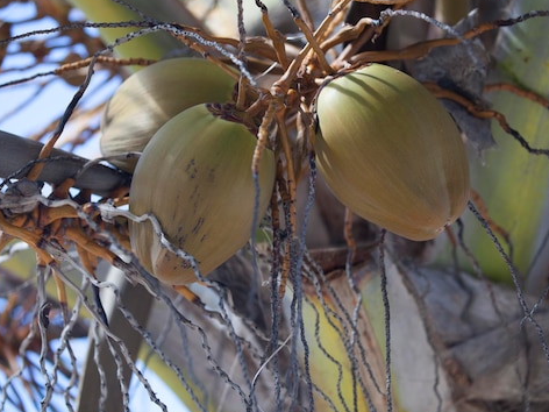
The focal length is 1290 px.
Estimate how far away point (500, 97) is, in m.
2.02
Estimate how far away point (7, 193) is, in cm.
159.1
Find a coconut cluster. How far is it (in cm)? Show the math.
Location: (227, 187)
Opposite edges: (115, 163), (464, 153)
Apparent span = √((464 − 115)² + (163 − 153)²) = 349 px
Real span ≈ 43.5 cm
Distance from the camera = focal length × real span / apparent span = 1290 × 43.5 / 349 = 160.8 cm
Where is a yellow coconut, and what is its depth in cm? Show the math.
Location: (199, 192)
Opposite edges: (166, 281), (229, 106)
Apparent span = √((229 − 166)² + (281 − 106)²) = 186 px
Real span ≈ 22.9 cm
Distance from the camera = focal length × real span / apparent span = 1290 × 22.9 / 186 = 158.8 cm
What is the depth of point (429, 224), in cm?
163.0
